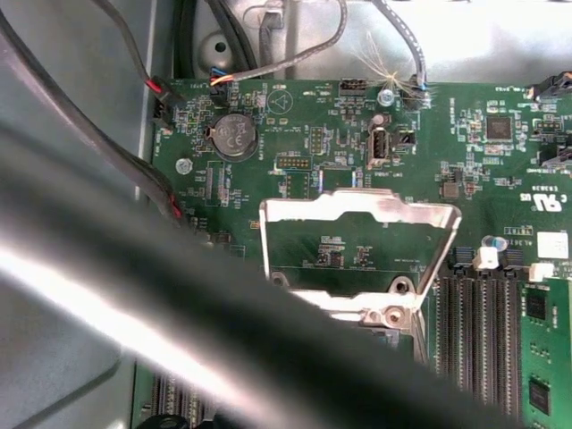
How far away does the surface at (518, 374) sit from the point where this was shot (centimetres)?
14.6 centimetres
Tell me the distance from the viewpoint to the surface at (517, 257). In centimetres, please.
13.8 centimetres
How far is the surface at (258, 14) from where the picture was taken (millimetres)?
192 millimetres
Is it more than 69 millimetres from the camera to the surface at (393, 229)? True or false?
true
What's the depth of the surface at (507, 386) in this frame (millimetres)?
148 millimetres
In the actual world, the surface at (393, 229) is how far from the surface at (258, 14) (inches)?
5.4 inches
